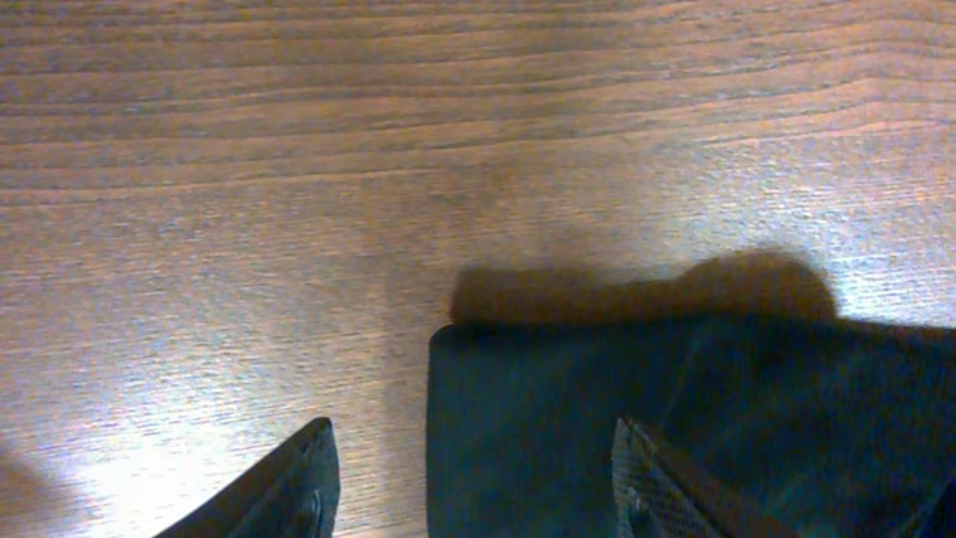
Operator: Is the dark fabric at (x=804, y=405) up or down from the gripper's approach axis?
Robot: down
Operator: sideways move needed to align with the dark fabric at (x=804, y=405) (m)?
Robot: 0.127m right
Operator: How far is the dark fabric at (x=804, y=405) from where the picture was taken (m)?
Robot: about 0.187m
